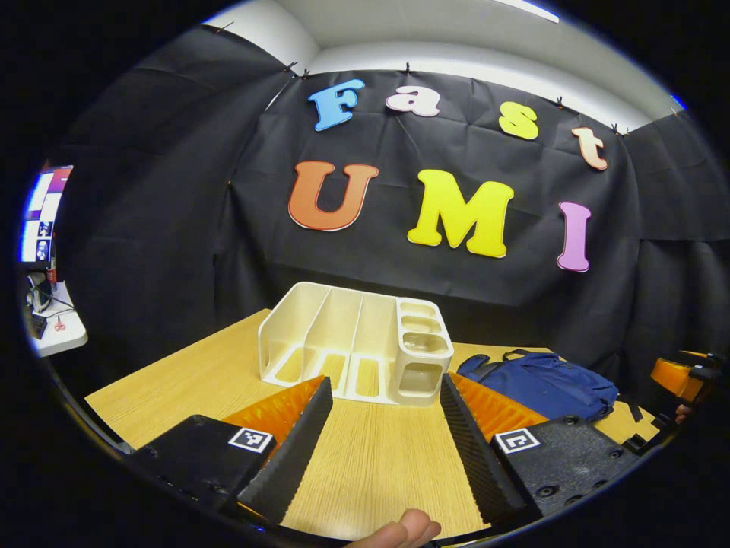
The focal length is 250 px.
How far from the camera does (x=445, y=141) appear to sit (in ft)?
2.32

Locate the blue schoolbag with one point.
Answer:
(547,385)

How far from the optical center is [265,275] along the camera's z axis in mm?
812

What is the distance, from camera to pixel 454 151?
2.335ft

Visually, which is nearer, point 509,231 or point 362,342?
point 362,342

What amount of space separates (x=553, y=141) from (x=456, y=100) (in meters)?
0.45

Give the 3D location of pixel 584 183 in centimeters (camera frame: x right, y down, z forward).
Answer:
(81.1, -40.2, 55.8)

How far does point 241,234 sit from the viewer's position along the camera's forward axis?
0.80 metres

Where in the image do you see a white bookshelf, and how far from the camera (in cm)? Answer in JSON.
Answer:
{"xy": [357, 351], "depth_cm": 56.7}

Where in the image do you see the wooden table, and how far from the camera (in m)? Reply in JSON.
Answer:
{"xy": [379, 457], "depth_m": 0.242}

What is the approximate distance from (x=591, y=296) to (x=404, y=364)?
2.610ft

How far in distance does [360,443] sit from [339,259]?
2.005 feet

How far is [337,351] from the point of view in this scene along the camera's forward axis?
0.56 meters

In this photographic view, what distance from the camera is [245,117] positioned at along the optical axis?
675mm

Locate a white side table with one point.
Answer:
[56,331]

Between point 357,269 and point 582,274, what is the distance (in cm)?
82.6

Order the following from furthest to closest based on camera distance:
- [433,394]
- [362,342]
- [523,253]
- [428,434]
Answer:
1. [523,253]
2. [362,342]
3. [433,394]
4. [428,434]

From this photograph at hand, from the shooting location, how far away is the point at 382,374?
1.599 ft

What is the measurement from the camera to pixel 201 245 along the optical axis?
28.25 inches

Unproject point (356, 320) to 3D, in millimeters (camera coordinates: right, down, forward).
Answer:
(-22, 123, 557)
